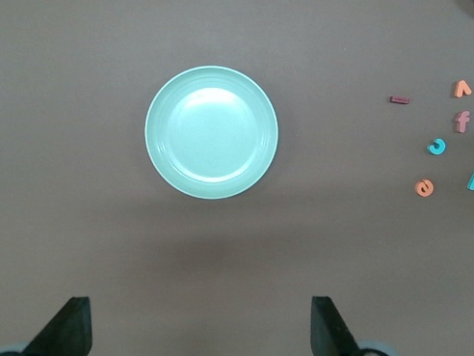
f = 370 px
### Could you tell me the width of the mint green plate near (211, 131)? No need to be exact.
8 inches

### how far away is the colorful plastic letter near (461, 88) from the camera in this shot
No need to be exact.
22 inches

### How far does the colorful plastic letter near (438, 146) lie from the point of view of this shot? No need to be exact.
23 inches

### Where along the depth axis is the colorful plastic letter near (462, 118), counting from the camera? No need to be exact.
23 inches

